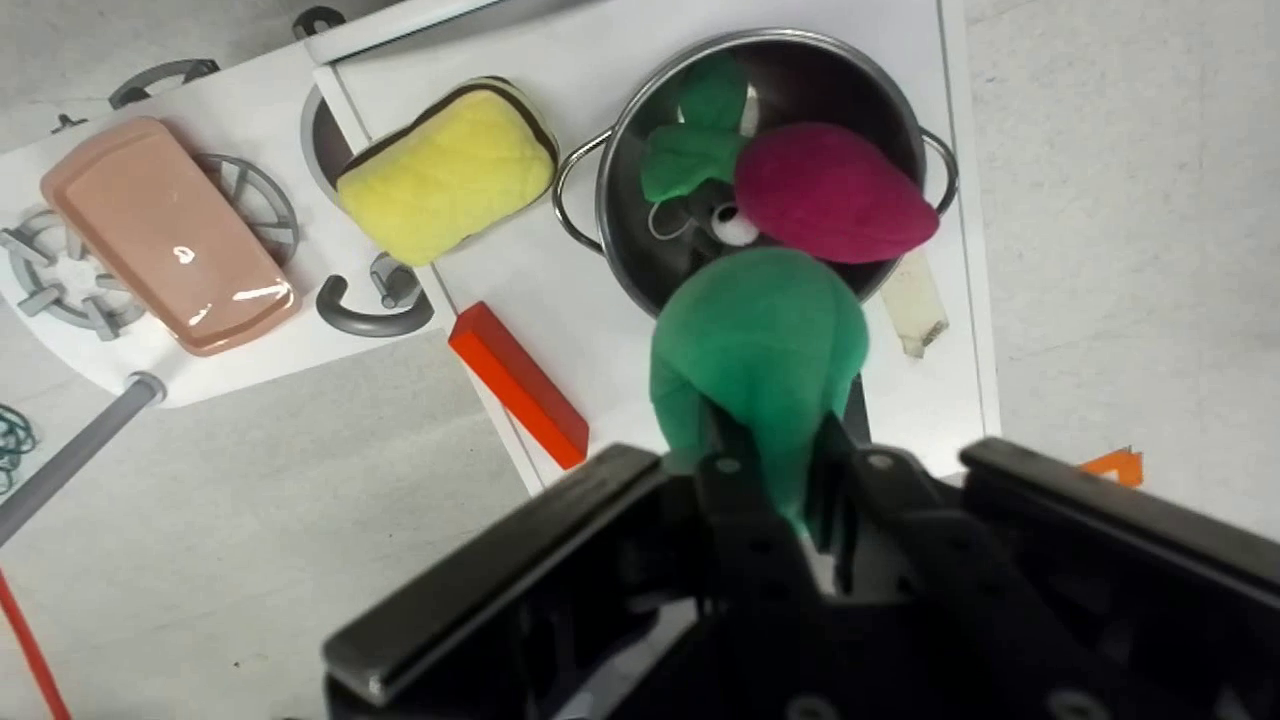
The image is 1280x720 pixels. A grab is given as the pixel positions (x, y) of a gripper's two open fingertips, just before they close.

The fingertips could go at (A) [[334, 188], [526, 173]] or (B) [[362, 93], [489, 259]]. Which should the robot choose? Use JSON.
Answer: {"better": "B", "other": "finger_hits_object"}

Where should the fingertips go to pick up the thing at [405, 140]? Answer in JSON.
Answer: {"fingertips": [[401, 86], [506, 232]]}

